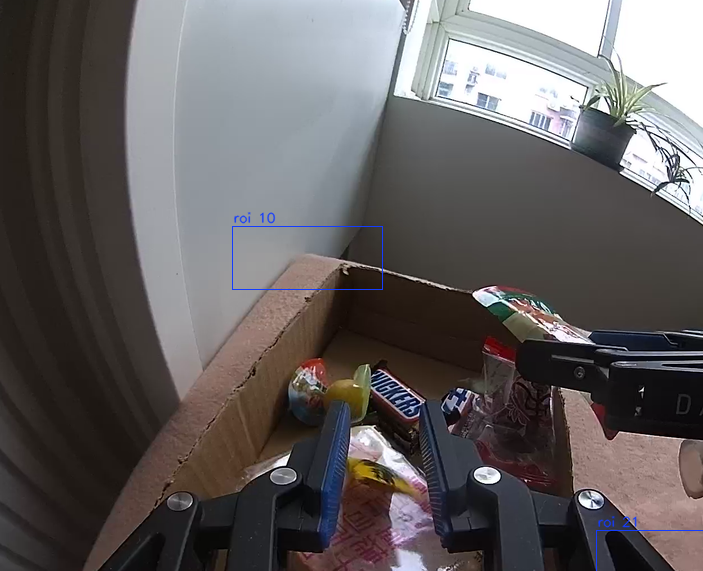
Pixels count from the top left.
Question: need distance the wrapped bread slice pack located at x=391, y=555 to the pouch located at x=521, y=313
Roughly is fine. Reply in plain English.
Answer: Roughly 122 millimeters in a straight line.

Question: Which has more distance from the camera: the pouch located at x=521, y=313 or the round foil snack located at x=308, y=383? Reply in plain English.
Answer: The round foil snack lies farther out.

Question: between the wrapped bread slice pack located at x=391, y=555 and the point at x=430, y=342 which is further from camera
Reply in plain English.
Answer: The point at x=430, y=342 is further away.

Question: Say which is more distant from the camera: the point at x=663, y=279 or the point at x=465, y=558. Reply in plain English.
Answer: The farther one is the point at x=663, y=279.

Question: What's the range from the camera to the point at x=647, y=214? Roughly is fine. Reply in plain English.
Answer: The point at x=647, y=214 sits about 584 millimeters away.

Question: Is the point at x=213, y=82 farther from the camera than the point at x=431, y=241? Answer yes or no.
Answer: No.

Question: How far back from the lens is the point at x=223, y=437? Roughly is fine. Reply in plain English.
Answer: I'd estimate 141 millimeters.

